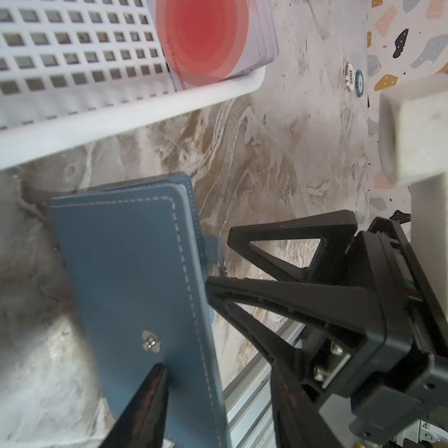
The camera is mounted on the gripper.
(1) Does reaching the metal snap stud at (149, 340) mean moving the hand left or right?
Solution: Left, I think.
